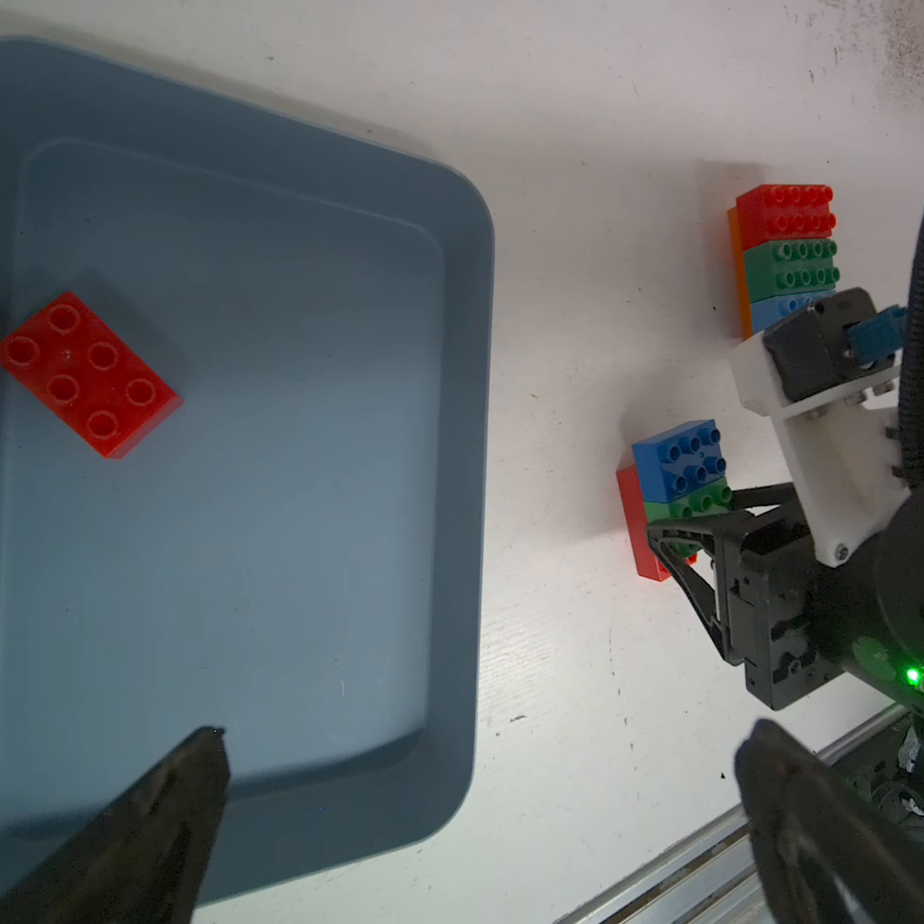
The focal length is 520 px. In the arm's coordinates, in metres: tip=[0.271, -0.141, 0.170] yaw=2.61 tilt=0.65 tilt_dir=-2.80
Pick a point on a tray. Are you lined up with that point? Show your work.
Tray: at (207, 638)
Where the gripper would land if it went straight down: (336, 576)
Offset right in the image ≈ -0.052 m
Offset up in the image ≈ -0.019 m
Image right, in the arm's axes = (cos(yaw), sin(yaw)) = (cos(2.61), sin(2.61)) = (-0.862, 0.507)
Image up, in the arm's axes = (-sin(yaw), cos(yaw)) = (-0.507, -0.862)
Move = offset right × image right + offset up × image up = -0.052 × (-0.862, 0.507) + (-0.019) × (-0.507, -0.862) = (0.054, -0.010) m
New position = tip + move = (0.271, -0.141) + (0.054, -0.010) = (0.325, -0.151) m
Distance to move = √(0.054² + (-0.010)²) = 0.055 m
Lined up (within 0.02 m)? 0.055 ≥ 0.02, so no
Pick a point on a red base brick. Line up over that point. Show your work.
Red base brick: at (632, 520)
Where the gripper would land if it went straight down: (336, 576)
Offset right in the image ≈ 0.172 m
Offset up in the image ≈ 0.017 m
Image right, in the arm's axes = (cos(yaw), sin(yaw)) = (cos(2.61), sin(2.61)) = (-0.862, 0.507)
Image up, in the arm's axes = (-sin(yaw), cos(yaw)) = (-0.507, -0.862)
Move = offset right × image right + offset up × image up = 0.172 × (-0.862, 0.507) + 0.017 × (-0.507, -0.862) = (-0.157, 0.073) m
New position = tip + move = (0.271, -0.141) + (-0.157, 0.073) = (0.114, -0.068) m
Distance to move = √((-0.157)² + 0.073²) = 0.173 m
Lined up before moving (within 0.02 m)? 0.173 ≥ 0.02, so no
